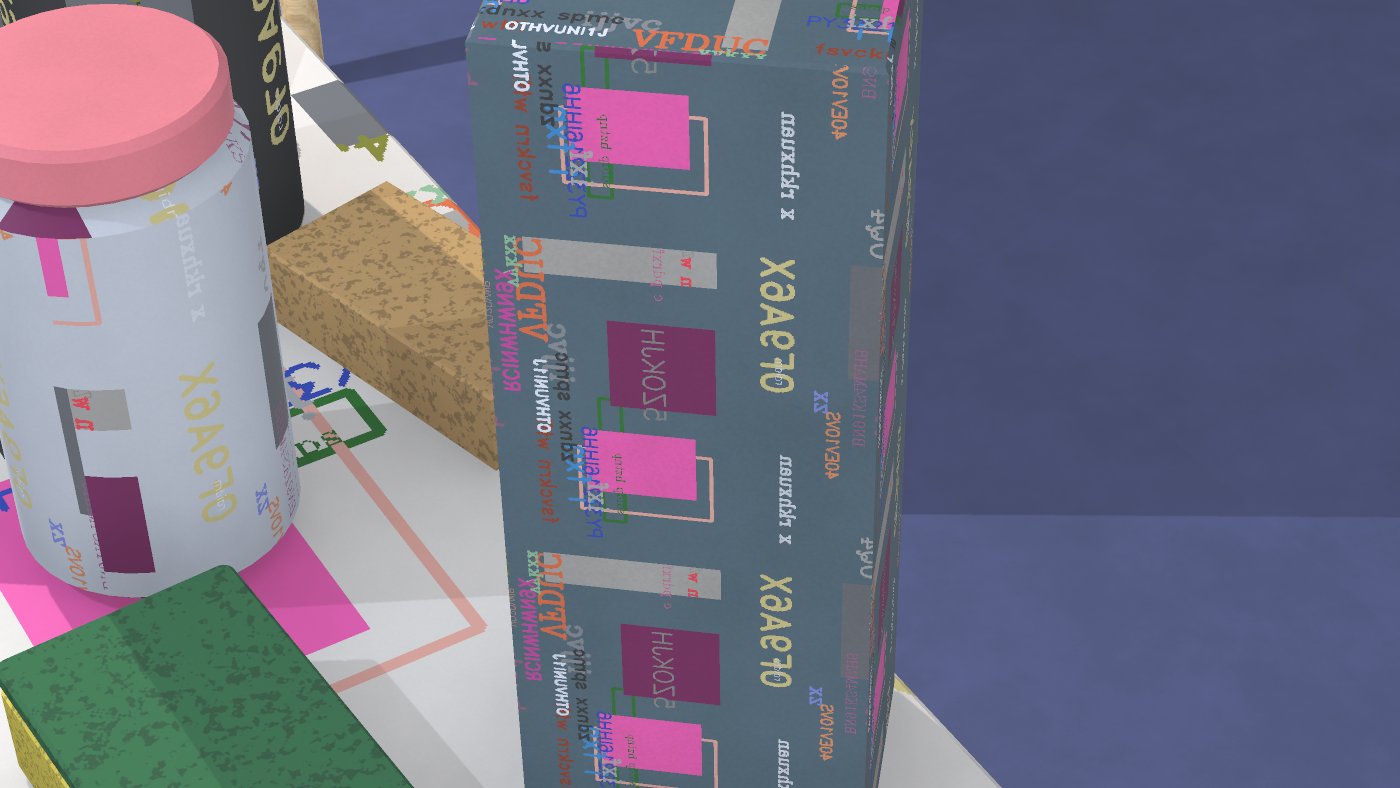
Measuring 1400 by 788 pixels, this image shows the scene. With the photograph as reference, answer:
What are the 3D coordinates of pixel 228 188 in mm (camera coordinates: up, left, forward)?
(46, 106, 621)

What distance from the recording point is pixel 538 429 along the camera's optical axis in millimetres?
533

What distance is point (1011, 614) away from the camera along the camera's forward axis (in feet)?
5.466

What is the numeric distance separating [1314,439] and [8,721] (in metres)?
1.289

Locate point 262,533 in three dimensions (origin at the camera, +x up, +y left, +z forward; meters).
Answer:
(-0.034, 0.108, 0.680)

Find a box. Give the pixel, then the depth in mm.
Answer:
(396, 308), 730 mm

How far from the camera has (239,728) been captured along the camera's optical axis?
1.971ft

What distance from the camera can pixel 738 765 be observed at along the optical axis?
0.584 metres

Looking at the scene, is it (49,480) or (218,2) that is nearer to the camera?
(49,480)

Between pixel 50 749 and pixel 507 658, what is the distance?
116mm

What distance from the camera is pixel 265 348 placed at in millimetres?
657

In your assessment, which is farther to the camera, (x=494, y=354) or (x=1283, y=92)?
(x=1283, y=92)

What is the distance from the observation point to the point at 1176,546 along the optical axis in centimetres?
171.1

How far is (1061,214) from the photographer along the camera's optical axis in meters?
1.985

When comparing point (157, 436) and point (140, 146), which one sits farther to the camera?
point (157, 436)

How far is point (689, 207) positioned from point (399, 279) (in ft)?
0.847

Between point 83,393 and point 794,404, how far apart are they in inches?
7.70

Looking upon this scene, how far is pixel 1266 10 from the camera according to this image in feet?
7.204
